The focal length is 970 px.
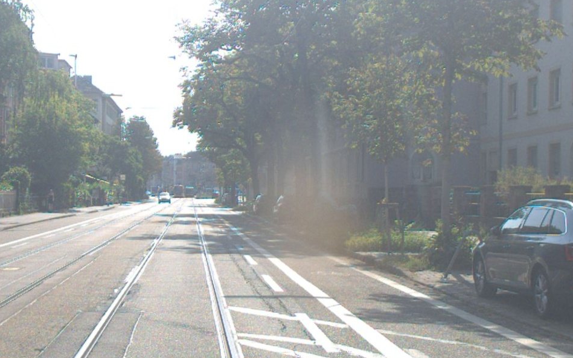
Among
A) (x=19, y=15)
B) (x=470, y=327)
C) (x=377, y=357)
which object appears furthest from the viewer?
(x=19, y=15)

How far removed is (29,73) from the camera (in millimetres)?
53820

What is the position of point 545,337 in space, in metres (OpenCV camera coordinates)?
(2.94, 1.71, 11.38)

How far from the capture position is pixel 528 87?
1805 inches

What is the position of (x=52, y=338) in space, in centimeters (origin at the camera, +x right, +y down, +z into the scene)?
(-247, 162, 1013)

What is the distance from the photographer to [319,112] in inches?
1733

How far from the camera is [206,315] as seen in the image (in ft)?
40.8

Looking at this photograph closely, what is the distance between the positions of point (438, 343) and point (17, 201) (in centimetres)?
5224

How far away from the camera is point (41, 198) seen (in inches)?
2836

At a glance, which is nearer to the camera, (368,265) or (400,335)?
(400,335)

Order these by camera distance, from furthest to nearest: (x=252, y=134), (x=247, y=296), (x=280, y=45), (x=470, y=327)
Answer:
(x=252, y=134)
(x=280, y=45)
(x=247, y=296)
(x=470, y=327)

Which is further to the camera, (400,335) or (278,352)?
(400,335)

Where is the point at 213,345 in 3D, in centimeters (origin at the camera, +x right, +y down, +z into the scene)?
(-74, 162, 988)

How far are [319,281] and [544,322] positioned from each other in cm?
602

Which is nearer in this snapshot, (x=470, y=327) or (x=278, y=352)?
(x=278, y=352)

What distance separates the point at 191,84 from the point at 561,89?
27732 millimetres

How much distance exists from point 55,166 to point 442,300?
209 ft

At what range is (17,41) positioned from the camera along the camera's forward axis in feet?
170

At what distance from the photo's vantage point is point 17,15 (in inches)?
2174

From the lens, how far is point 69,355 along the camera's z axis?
30.1 feet

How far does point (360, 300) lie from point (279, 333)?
12.4ft

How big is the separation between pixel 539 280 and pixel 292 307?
3.31 metres

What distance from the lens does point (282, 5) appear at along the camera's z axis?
1630 inches
